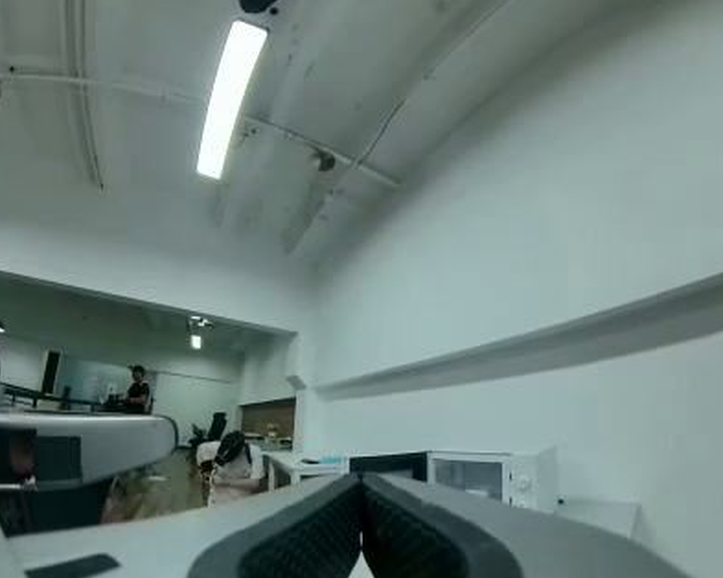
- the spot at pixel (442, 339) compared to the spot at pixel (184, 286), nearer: the spot at pixel (442, 339)
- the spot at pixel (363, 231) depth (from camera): 2.6 m
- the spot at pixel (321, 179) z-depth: 2.5 m
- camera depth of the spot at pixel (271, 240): 3.2 m
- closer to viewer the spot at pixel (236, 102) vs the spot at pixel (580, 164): the spot at pixel (580, 164)
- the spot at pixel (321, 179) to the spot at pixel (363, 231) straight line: 0.6 m
